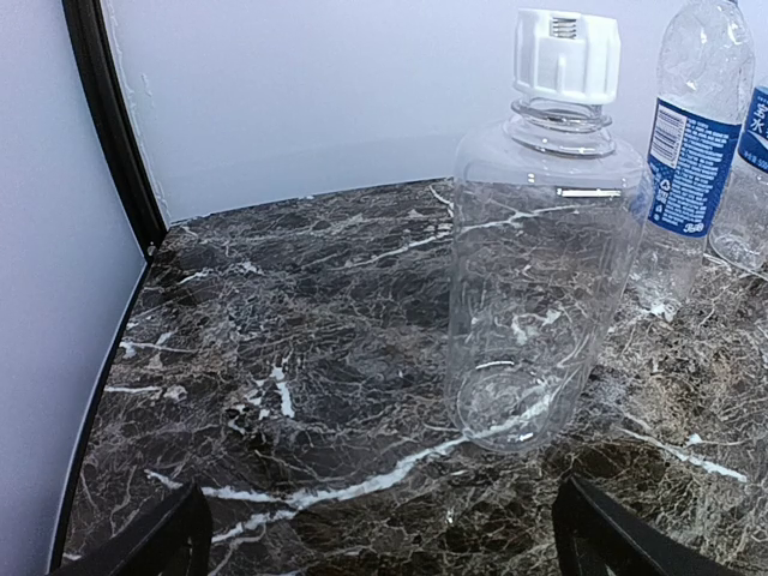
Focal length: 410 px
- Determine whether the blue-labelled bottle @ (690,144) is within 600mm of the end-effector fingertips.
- Yep
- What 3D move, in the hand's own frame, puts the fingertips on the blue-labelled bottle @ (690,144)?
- Right: 176mm; up: 90mm; forward: 132mm
